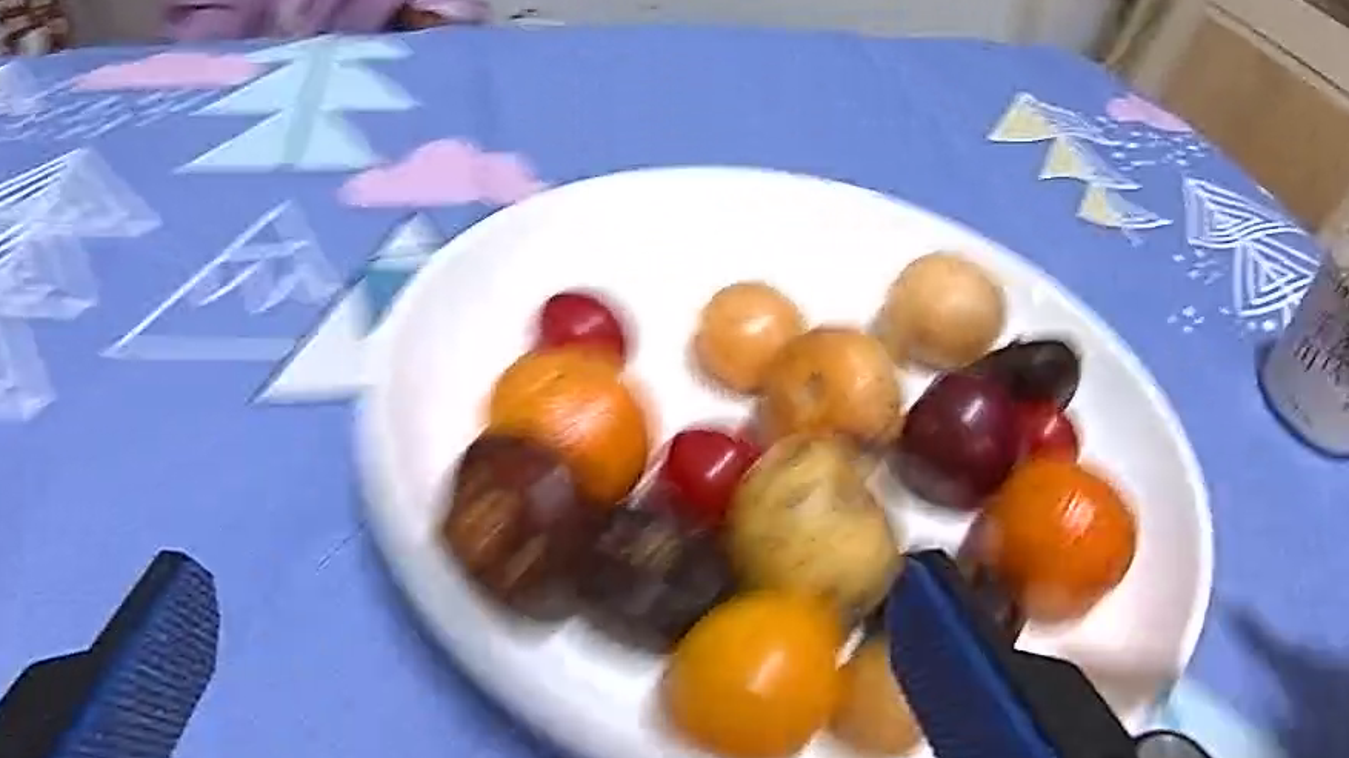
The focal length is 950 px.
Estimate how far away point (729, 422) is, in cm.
29.2
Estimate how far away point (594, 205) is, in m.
0.335
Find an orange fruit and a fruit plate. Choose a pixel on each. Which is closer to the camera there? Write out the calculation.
Orange fruit: pixel (568, 402), depth: about 23.5 cm
Fruit plate: pixel (654, 242), depth: about 34.0 cm
Comparison: 23.5 < 34.0
Closer to the camera: orange fruit
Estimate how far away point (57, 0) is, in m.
0.931
